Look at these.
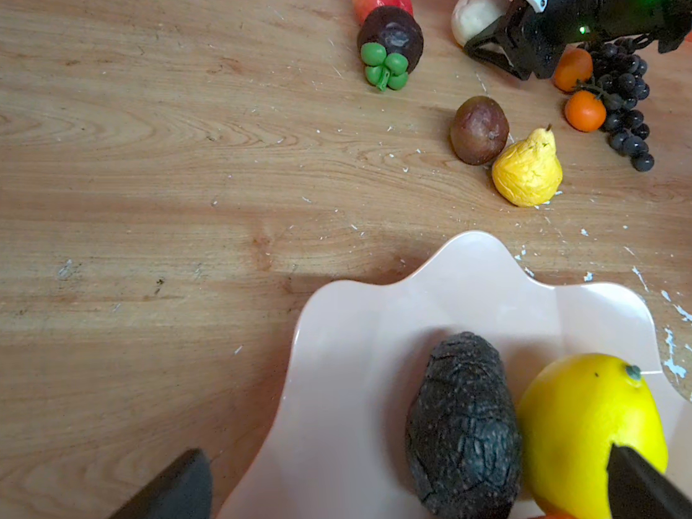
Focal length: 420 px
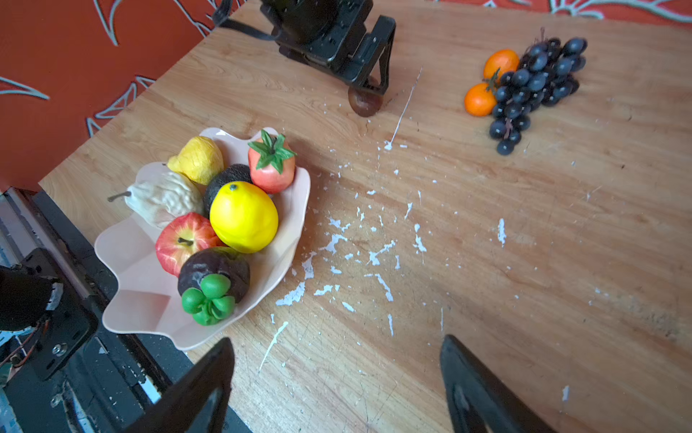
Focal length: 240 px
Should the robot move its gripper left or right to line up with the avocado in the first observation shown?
Right.

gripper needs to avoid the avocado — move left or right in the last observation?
Right.

